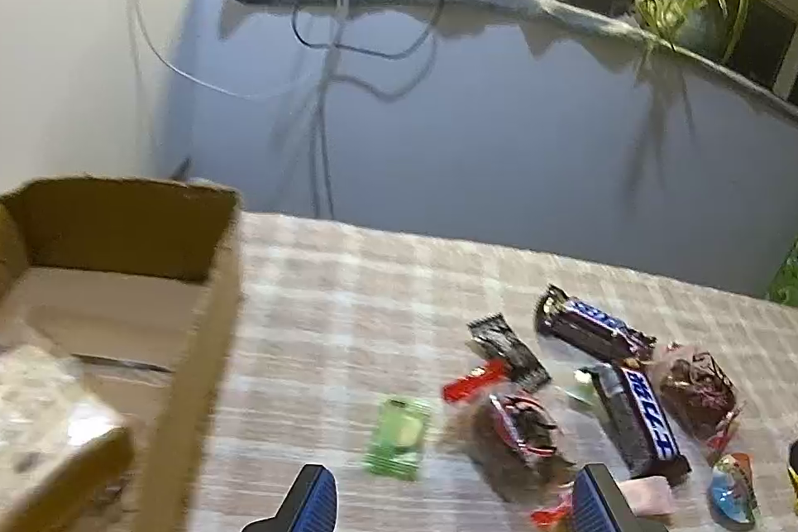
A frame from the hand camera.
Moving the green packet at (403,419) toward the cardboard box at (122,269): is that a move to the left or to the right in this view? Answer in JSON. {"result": "left"}
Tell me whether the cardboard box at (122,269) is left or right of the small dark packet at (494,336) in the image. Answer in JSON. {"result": "left"}
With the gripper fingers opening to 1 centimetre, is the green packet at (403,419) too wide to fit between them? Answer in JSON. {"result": true}
